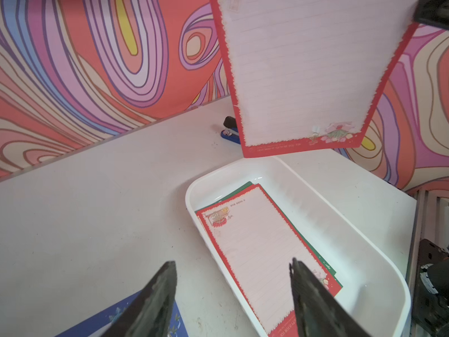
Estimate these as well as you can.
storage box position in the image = (338, 217)
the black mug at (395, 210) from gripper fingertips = Black mug not found
